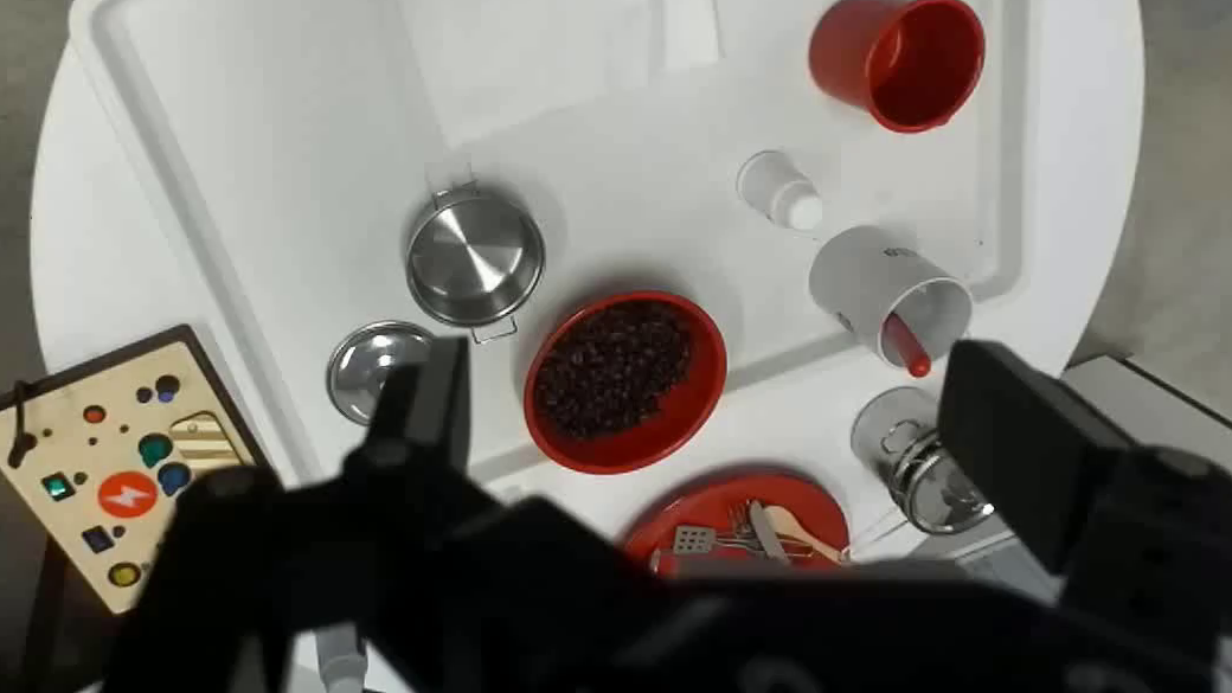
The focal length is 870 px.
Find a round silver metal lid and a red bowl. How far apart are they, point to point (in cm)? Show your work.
Round silver metal lid: at (387, 345), depth ≈ 64.9 cm
Red bowl: at (614, 454), depth ≈ 70.5 cm
Gap across the image ≈ 19.7 cm
Depth gap = 70.5 − 64.9 = 5.6 cm
Distance = √(gap across the image² + depth gap²) = √(19.7² + 5.6²) = 20.5 cm
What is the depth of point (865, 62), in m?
0.57
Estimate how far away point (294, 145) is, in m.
0.58
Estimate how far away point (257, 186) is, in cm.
58.2
